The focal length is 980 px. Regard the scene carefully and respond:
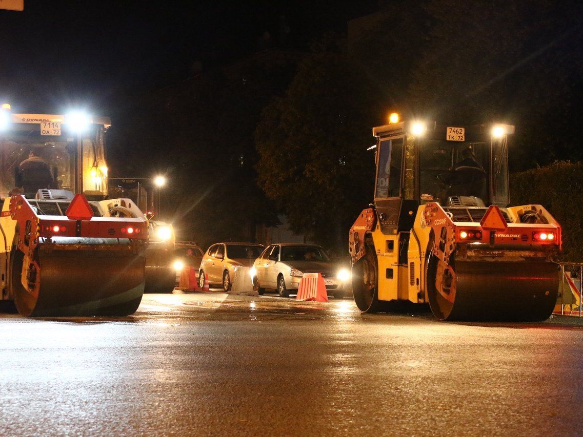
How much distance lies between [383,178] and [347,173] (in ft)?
64.4

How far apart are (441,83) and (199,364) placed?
745 inches

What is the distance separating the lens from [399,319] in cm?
1596

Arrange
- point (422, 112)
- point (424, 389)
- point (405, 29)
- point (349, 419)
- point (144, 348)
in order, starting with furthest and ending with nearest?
point (405, 29)
point (422, 112)
point (144, 348)
point (424, 389)
point (349, 419)

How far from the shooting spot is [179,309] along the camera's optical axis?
1808 cm

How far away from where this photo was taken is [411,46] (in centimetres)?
3352

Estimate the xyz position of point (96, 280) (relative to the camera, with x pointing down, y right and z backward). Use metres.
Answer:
(0.94, -2.95, -14.84)

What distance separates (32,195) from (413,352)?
8.75 m

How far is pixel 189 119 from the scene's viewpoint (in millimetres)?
52664

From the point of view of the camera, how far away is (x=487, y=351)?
34.6 feet

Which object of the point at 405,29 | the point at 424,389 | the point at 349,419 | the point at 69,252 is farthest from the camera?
the point at 405,29

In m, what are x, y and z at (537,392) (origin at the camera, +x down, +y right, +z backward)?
(1.39, 1.95, -7.81)

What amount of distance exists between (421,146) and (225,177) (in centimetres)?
3523

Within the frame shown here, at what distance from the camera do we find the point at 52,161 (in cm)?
1711

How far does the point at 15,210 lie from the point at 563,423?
1067 centimetres

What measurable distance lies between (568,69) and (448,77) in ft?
11.1

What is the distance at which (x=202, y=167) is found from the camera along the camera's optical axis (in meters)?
52.2

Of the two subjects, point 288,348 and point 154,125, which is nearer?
point 288,348

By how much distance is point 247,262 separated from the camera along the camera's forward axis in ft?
94.6

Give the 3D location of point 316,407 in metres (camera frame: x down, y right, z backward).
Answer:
(1.37, 0.18, -7.13)

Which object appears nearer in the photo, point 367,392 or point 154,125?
point 367,392

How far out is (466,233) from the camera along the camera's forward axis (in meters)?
14.4

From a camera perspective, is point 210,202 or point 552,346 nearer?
point 552,346
